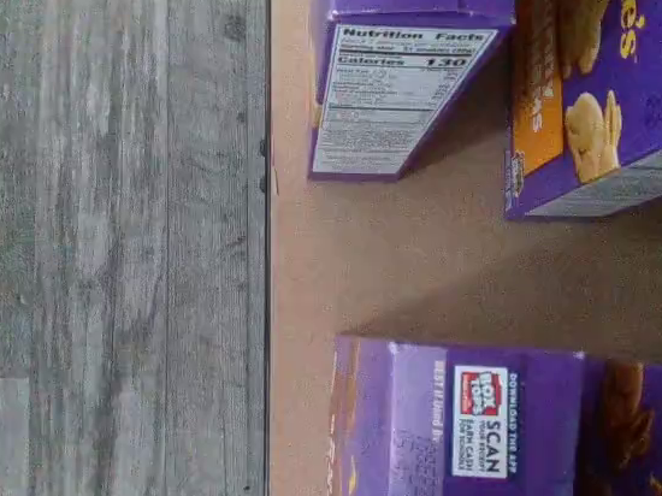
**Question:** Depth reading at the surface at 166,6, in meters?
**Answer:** 0.452 m.

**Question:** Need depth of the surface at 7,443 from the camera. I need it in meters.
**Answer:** 0.423 m.

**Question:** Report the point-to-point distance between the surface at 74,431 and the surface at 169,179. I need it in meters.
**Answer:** 0.156 m.

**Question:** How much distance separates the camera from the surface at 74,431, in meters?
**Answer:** 0.425 m.

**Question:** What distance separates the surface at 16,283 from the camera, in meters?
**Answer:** 0.432 m.

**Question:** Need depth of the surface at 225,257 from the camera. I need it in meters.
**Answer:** 0.438 m.

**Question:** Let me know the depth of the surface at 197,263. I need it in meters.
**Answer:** 0.437 m.

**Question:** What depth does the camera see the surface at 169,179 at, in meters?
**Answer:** 0.442 m.

